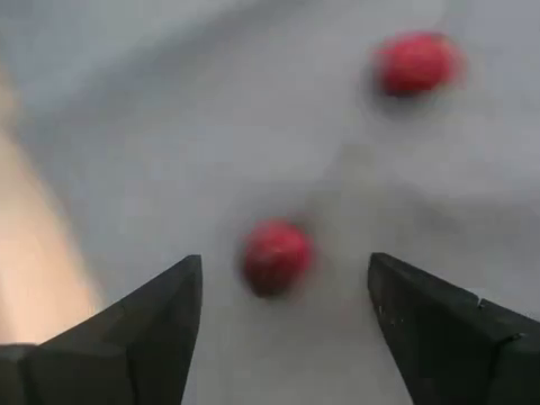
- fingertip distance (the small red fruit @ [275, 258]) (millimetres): 4
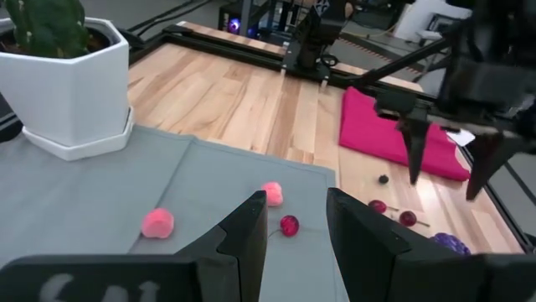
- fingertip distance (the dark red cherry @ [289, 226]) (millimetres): 224
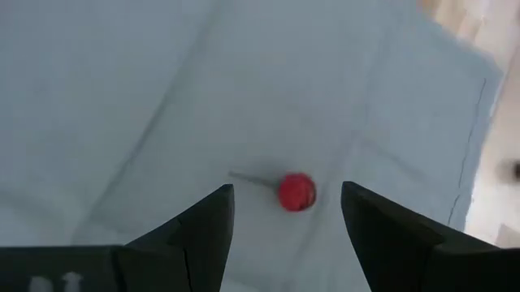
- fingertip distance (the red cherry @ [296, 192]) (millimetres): 47
